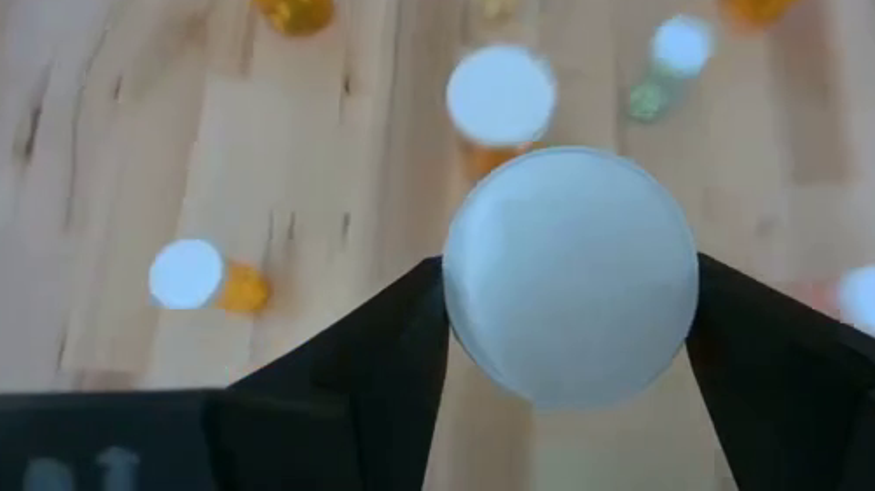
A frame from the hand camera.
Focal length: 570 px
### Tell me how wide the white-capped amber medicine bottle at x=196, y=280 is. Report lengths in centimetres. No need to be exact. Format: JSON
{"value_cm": 2}

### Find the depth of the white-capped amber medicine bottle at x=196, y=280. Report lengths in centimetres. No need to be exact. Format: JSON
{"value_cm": 21}

